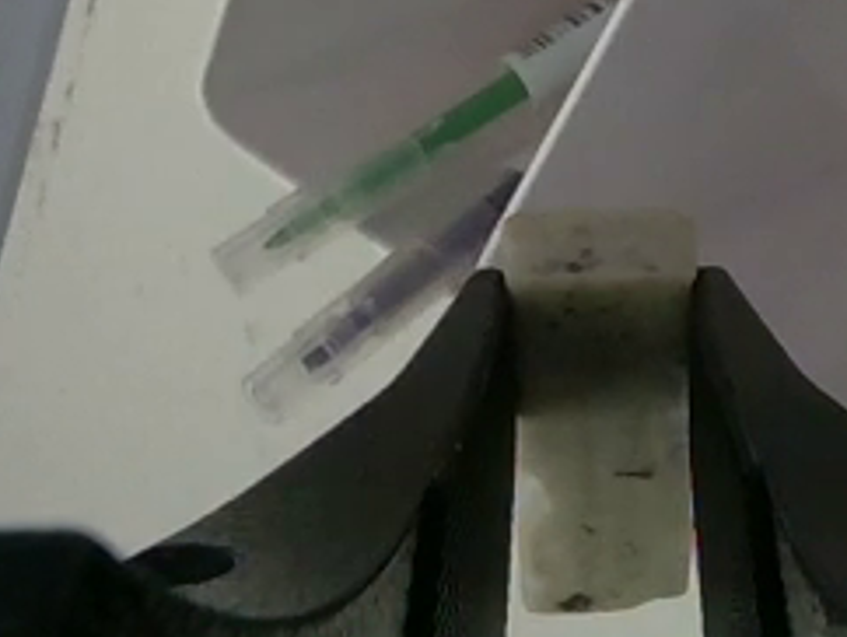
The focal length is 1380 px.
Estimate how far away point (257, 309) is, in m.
0.48
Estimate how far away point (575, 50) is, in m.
0.21
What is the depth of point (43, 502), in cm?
64.9
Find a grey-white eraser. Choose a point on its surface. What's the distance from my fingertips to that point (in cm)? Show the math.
Where the fingertips would meet: pixel (606, 281), depth: about 14.9 cm
Grey-white eraser: pixel (596, 278), depth: about 13.4 cm
Forward = object depth - fingertip depth = 13.4 - 14.9 = -1.5 cm
Right of the fingertips: about -0.1 cm
Down from the fingertips: about -0.2 cm
Distance = sqrt(forward^2 + right^2 + down^2) = sqrt((-1.5)^2 + (-0.1)^2 + (-0.2)^2) = 1.5 cm
